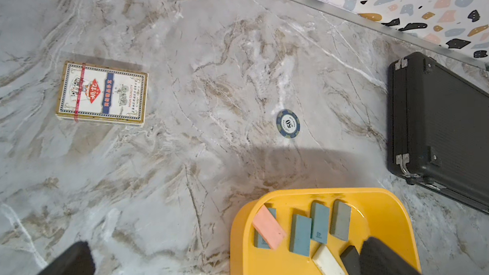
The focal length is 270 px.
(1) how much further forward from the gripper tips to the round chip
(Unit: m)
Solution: 0.279
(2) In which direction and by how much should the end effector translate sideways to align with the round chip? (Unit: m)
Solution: 0.091 to the right
